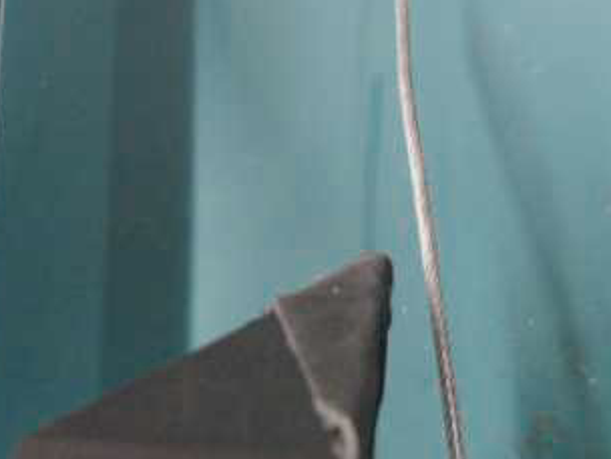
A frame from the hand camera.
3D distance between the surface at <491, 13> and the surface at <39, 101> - 7.7 cm
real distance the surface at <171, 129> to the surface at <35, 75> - 2.6 cm
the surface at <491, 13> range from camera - 21.7 cm
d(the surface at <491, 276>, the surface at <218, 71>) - 5.7 cm
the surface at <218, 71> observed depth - 21.9 cm
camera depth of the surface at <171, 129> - 21.6 cm
